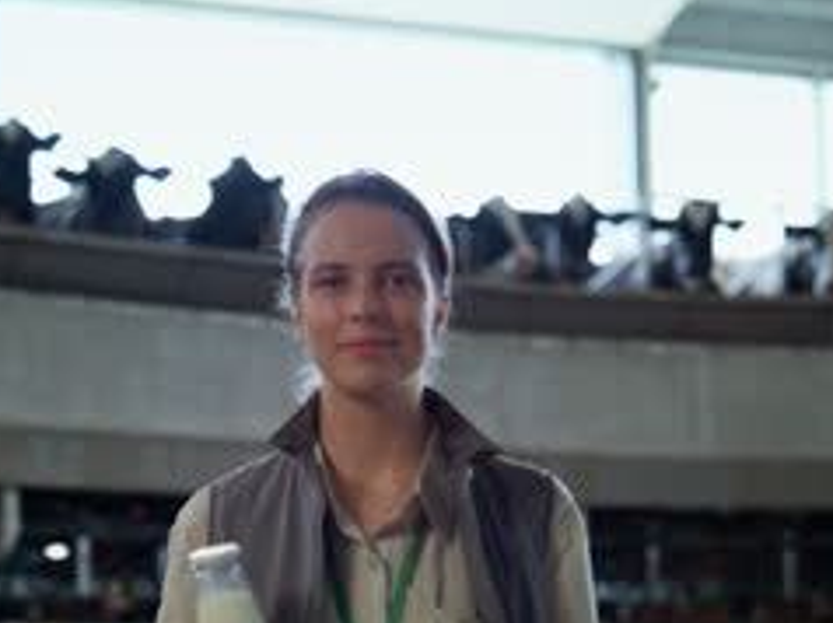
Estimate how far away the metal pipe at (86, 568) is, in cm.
640.2
